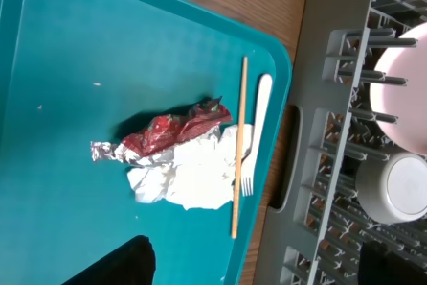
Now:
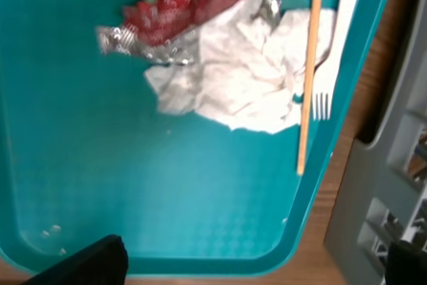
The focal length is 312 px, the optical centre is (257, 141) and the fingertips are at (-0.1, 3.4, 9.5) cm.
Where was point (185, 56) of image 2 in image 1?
[162, 161]
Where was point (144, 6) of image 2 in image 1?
[146, 133]
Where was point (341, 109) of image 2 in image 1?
[259, 187]
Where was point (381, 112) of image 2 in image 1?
[284, 186]
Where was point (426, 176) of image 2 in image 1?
[319, 225]
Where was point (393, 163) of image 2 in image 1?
[297, 220]
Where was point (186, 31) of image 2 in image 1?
[171, 147]
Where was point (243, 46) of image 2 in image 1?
[201, 152]
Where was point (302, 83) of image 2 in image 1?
[234, 171]
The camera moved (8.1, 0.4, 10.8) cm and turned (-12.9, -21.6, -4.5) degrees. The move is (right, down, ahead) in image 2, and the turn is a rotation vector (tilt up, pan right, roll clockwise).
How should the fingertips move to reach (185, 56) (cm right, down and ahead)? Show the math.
Match in image 1: (162, 161)
Lens distortion: small
Corrected for the turn = (162, 161) rotated by (12.9, 21.6, 4.5) degrees = (284, 87)
Disparity in x = 284 − 185 = 99 px
Pixels from centre = 284 − 257 = 27 px
Depth = (focal length × move right − pixels from centre × move ahead) ÷ disparity = (312 × 8.1 − 27 × 10.8) ÷ 99 = (2527.2 − 291.6) ÷ 99 = 2235.6 ÷ 99 = 22.6 cm
Right of the camera = (x − centre x) × depth ÷ focal length = (185 − 257) × 22.6 ÷ 312 = -5.2 cm
Down from the camera = (y − centre y) × depth ÷ focal length = (56 − 141) × 22.6 ÷ 312 = -6.2 cm
Offset = (right, down, depth) − fingertips = (-5.2, -6.2, 22.6) − (-0.1, 3.4, 9.5) = (-5.1, -9.6, 13.1) cm
Is that point where the fingertips would close? no
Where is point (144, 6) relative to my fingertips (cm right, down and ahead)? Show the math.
Match in image 1: (146, 133)
Lens distortion: small
Corrected for the turn = (146, 133) rotated by (12.9, 21.6, 4.5) degrees = (270, 59)
Disparity in x = 270 − 144 = 126 px
Pixels from centre = 270 − 257 = 13 px
Depth = (focal length × move right − pixels from centre × move ahead) ÷ disparity = (312 × 8.1 − 13 × 10.8) ÷ 126 = (2527.2 − 140.4) ÷ 126 = 2386.8 ÷ 126 = 18.9 cm
Right of the camera = (x − centre x) × depth ÷ focal length = (144 − 257) × 18.9 ÷ 312 = -6.8 cm
Down from the camera = (y − centre y) × depth ÷ focal length = (6 − 141) × 18.9 ÷ 312 = -8.2 cm
Offset = (right, down, depth) − fingertips = (-6.8, -8.2, 18.9) − (-0.1, 3.4, 9.5) = (-6.7, -11.6, 9.4) cm
Is that point where the fingertips would close? no
